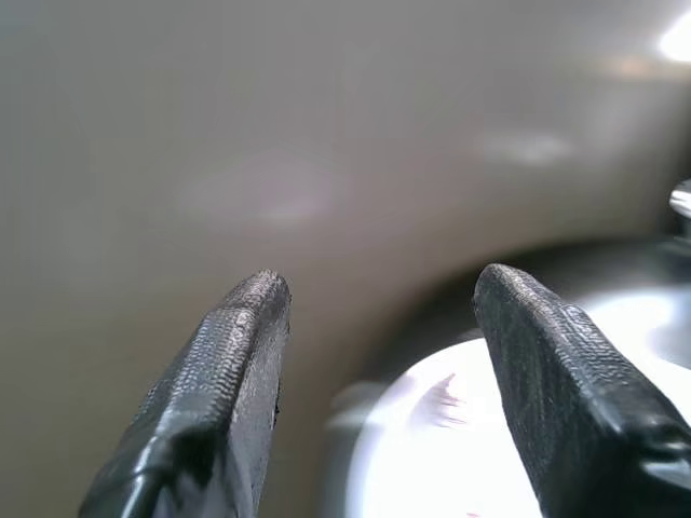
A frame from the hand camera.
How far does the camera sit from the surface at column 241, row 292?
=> 87 millimeters
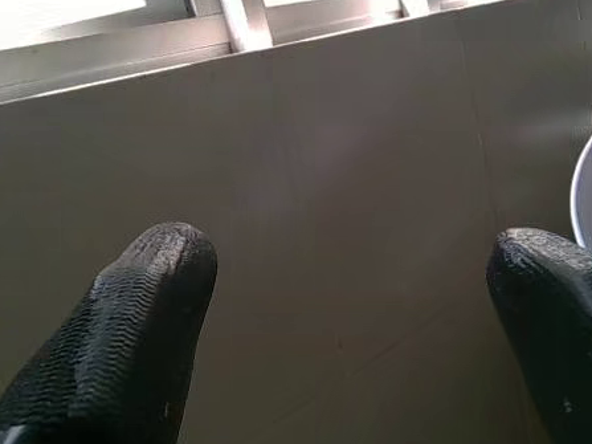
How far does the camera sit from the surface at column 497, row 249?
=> 97 millimeters
